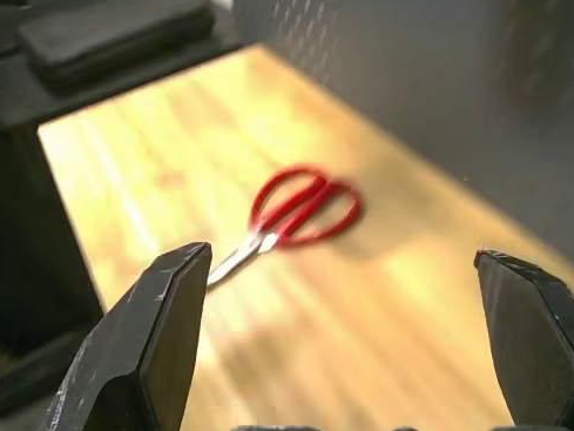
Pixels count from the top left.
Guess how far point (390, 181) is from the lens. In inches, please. It's roughly 15.9 inches from the lens.
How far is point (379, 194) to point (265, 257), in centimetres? It's about 11.2 centimetres.
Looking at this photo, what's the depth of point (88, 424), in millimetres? Roughly 70 millimetres from the viewpoint.
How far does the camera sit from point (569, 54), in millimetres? It's roughly 253 millimetres from the lens.
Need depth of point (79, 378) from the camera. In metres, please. Close to 0.078 metres.
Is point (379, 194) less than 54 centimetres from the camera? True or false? True.
